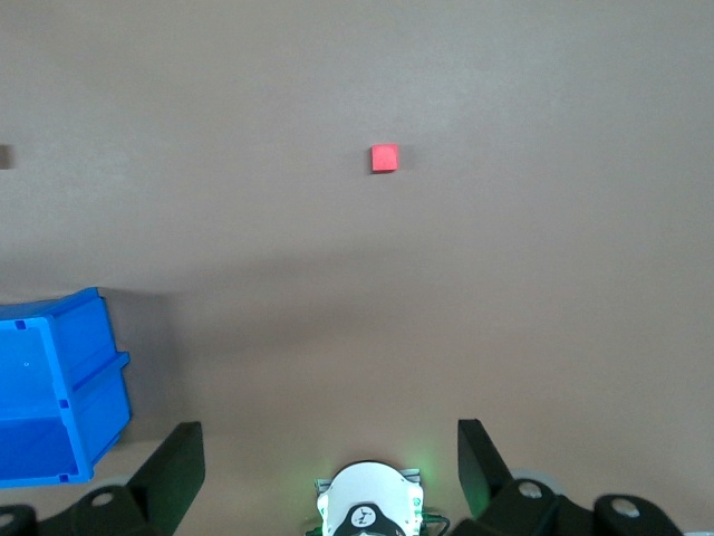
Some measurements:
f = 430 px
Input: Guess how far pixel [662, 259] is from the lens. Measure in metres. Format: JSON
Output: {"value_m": 0.657}
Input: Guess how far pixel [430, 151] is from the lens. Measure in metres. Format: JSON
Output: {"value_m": 0.633}
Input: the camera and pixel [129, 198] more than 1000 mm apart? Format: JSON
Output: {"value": false}
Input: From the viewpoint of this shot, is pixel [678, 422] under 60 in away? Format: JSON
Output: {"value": true}
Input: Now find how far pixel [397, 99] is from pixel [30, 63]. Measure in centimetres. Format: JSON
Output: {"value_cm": 53.6}
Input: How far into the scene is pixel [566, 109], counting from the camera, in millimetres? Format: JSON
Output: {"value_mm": 613}
